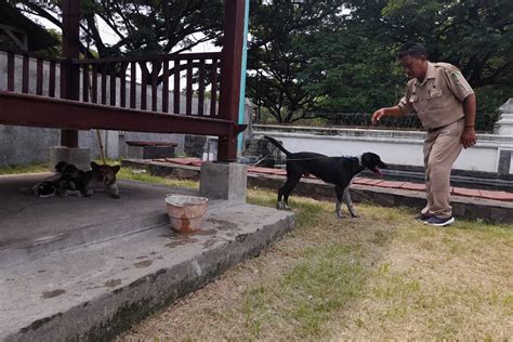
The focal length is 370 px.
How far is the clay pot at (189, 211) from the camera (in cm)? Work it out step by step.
Edge pixels: (165, 204), (208, 204)
Actual span ≈ 28.1 cm
Span in the image = 208 - 165 = 43 px
Distance from the camera = focal length * actual span / span in the image = 370 * 28.1 / 43 = 241.8 cm
